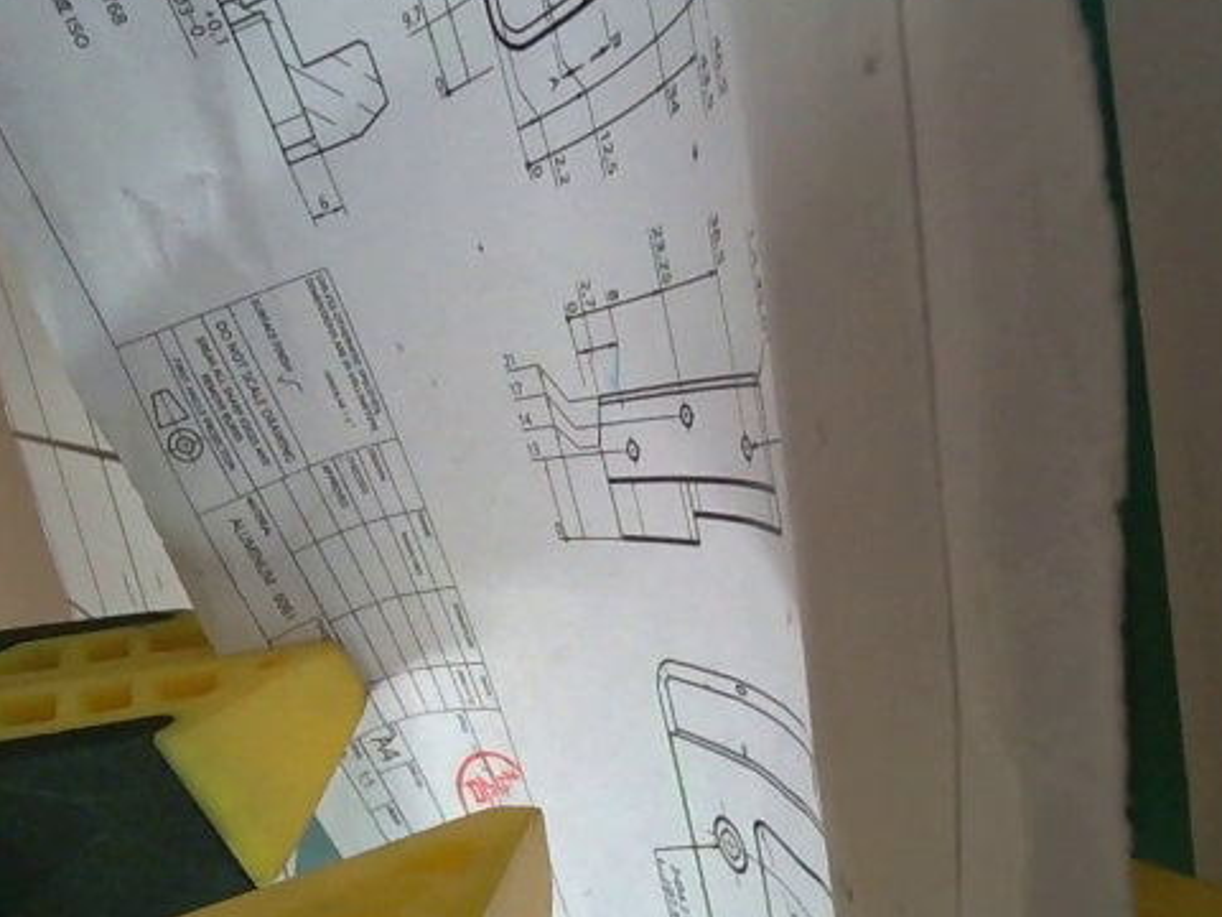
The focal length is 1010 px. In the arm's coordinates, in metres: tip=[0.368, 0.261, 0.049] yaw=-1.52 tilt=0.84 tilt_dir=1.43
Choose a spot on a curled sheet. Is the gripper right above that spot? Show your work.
Curled sheet: at (640, 421)
Spot straight below the gripper: (924, 719)
Gap right in the image ~ -0.046 m
Gap up in the image ~ 0.026 m
Image right, in the arm's axes = (cos(yaw), sin(yaw)) = (cos(-1.52), sin(-1.52)) = (0.051, -0.999)
Image up, in the arm's axes = (-sin(yaw), cos(yaw)) = (0.999, 0.051)
Move = gap right * image right + gap up * image up = -0.046 * (0.051, -0.999) + 0.026 * (0.999, 0.051) = (0.024, 0.047) m
Target = tip + move = (0.368, 0.261) + (0.024, 0.047) = (0.392, 0.308) m
Length of the move = sqrt(0.024**2 + 0.047**2) = 0.053 m
Lined up (within 0.02 m)? 0.053 >= 0.02, so no
